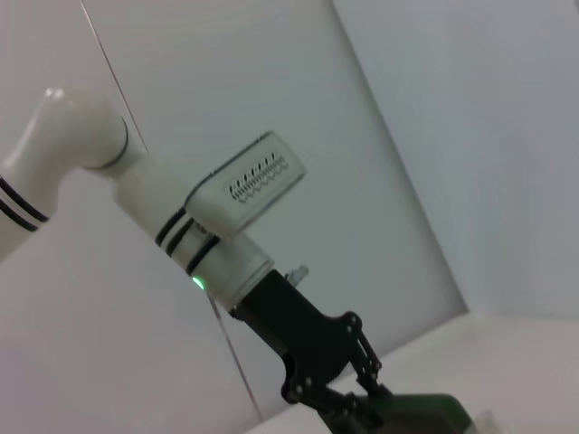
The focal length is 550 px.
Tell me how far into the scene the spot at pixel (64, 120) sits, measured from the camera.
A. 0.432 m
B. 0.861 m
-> A.
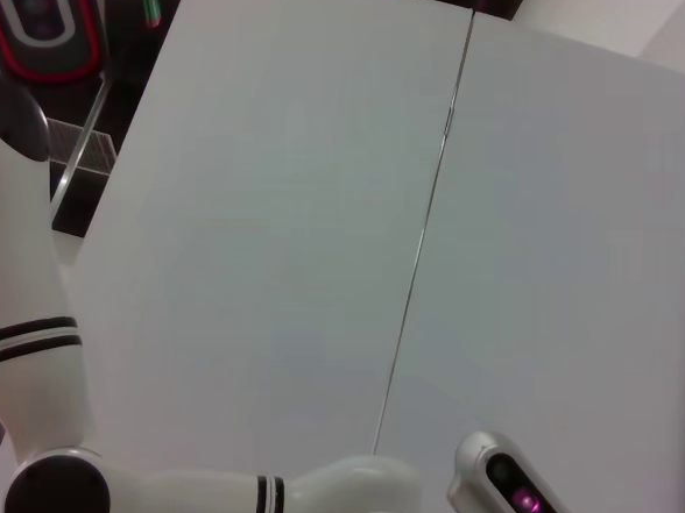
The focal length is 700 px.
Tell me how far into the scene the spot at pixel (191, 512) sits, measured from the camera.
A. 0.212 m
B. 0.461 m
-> B.
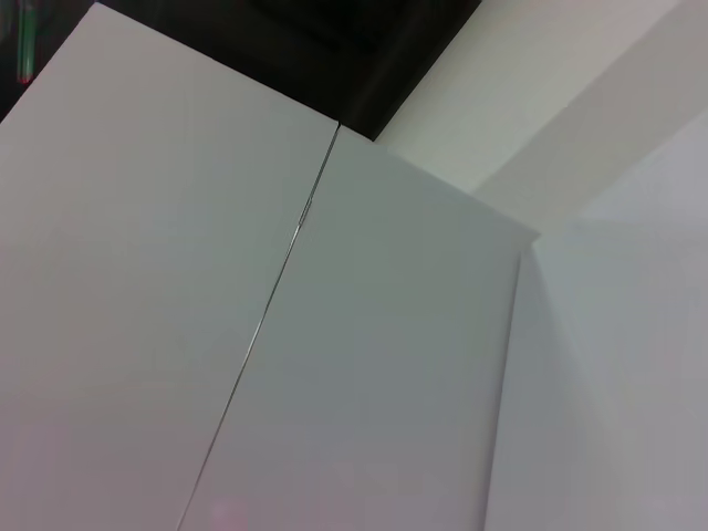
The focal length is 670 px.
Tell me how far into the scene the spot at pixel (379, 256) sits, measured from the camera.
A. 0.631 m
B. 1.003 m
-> B.
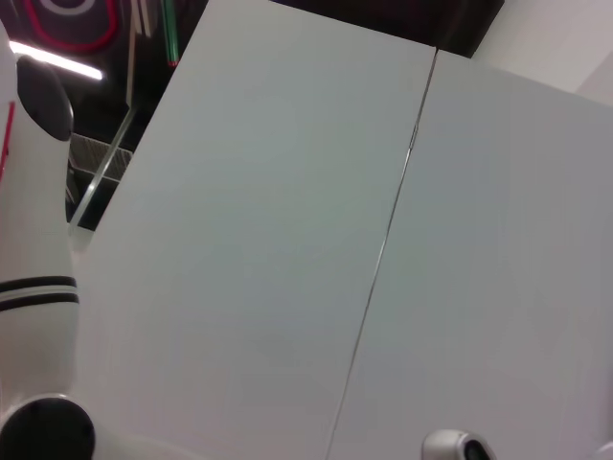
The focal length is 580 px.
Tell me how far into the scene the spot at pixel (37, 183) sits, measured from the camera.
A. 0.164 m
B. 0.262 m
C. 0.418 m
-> C.
